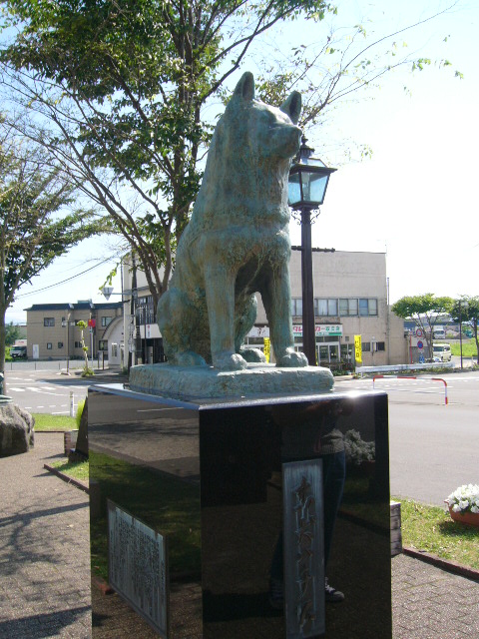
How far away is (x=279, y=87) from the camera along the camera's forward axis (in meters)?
7.18

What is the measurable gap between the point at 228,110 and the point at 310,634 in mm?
2608

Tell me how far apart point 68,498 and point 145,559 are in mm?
5324

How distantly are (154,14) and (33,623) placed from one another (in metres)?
5.76

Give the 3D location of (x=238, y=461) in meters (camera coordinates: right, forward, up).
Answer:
(-0.01, 2.63, -0.63)

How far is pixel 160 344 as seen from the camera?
3145cm

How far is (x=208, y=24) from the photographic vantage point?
6770 millimetres

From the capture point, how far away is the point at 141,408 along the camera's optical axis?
10.7ft

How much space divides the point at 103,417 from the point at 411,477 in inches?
225

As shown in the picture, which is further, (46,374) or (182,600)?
(46,374)

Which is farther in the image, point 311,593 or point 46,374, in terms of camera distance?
point 46,374

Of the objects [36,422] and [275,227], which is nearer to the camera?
[275,227]

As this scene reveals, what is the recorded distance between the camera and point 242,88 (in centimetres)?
306

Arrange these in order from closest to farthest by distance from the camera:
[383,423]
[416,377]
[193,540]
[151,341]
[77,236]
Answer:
[193,540] → [383,423] → [77,236] → [416,377] → [151,341]

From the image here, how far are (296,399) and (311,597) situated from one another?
36.1 inches

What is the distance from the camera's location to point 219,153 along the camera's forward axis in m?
3.18

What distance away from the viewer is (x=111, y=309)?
53.7 meters

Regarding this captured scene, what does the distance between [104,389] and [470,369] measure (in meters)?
33.3

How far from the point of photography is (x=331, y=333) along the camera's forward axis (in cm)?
3272

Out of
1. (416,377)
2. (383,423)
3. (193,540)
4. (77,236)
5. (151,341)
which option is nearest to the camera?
(193,540)

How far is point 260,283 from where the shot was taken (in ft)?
11.3

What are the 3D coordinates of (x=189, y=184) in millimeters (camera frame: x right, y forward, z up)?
(-536, 6281, 1437)

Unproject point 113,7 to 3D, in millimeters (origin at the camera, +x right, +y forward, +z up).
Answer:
(-1269, 5938, 3134)
